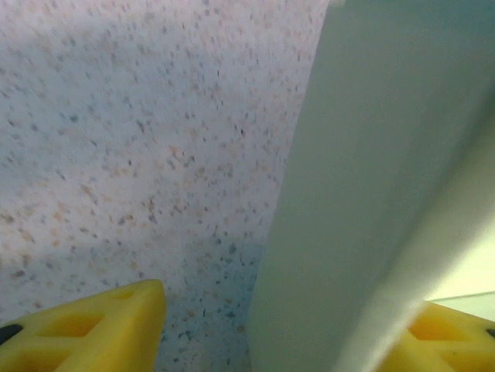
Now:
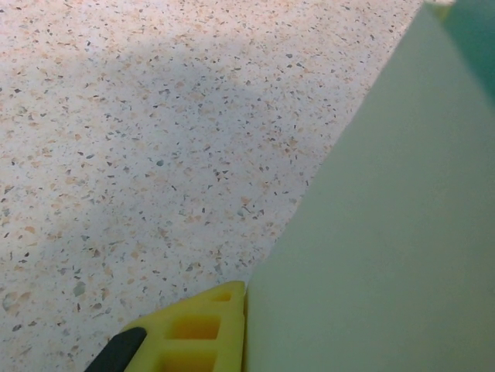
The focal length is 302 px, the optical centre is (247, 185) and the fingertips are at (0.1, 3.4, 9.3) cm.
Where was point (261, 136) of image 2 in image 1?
[184, 85]
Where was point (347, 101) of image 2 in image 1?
[268, 46]
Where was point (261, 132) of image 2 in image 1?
[183, 80]
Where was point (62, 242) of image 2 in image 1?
out of view
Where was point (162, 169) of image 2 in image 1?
[77, 125]
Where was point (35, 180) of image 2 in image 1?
out of view
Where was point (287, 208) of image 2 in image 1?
[217, 152]
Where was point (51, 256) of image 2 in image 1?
out of view
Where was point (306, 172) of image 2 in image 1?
[234, 116]
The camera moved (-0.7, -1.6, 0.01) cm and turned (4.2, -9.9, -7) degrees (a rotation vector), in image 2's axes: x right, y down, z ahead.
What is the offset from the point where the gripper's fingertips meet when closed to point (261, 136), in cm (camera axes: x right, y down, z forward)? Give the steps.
Same point in image 1: (184, 85)
Lens distortion: small
With the camera's turn undone = (184, 85) rotated by (-4.2, 9.9, 7) degrees = (248, 107)
Disparity in y = 107 − 136 = -29 px
Pixels from centre = 107 − 185 = -78 px
Depth = (focal length × move down − pixels from centre × move ahead) ÷ disparity = (302 × (-1.6) − (-78) × 0.01) ÷ (-29) = (-483.2 − (-0.78)) ÷ (-29) = -482.42 ÷ (-29) = 16.6 cm
Right of the camera = (x − centre x) × depth ÷ focal length = (261 − 247) × 16.6 ÷ 302 = 0.8 cm
Down from the camera = (y − centre y) × depth ÷ focal length = (136 − 185) × 16.6 ÷ 302 = -2.7 cm
Offset = (right, down, depth) − fingertips = (0.8, -2.7, 16.6) − (0.1, 3.4, 9.3) = (0.7, -6.1, 7.3) cm
Would closing now pinch that exact spot? no
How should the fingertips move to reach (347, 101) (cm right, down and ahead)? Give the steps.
Same point in image 1: (268, 46)
Lens distortion: small
With the camera's turn undone = (268, 46) rotated by (-4.2, 9.9, 7) degrees = (336, 75)
Disparity in y = 75 − 101 = -26 px
Pixels from centre = 75 − 185 = -110 px
Depth = (focal length × move down − pixels from centre × move ahead) ÷ disparity = (302 × (-1.6) − (-110) × 0.01) ÷ (-26) = (-483.2 − (-1.1)) ÷ (-26) = -482.1 ÷ (-26) = 18.5 cm
Right of the camera = (x − centre x) × depth ÷ focal length = (347 − 247) × 18.5 ÷ 302 = 6.1 cm
Down from the camera = (y − centre y) × depth ÷ focal length = (101 − 185) × 18.5 ÷ 302 = -5.1 cm
Offset = (right, down, depth) − fingertips = (6.1, -5.1, 18.5) − (0.1, 3.4, 9.3) = (6.0, -8.5, 9.2) cm
Would closing now pinch that exact spot? no
